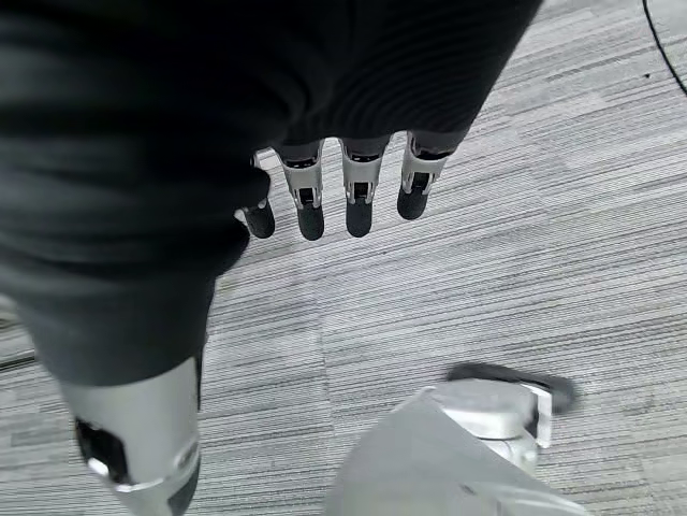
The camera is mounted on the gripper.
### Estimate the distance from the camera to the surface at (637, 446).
around 19.4 in

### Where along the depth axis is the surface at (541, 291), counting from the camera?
around 22.2 in

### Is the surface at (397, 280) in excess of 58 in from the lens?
no

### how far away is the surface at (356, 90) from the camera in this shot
around 2.6 in

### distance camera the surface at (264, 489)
around 25.9 in

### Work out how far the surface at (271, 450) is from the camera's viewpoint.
around 26.1 in

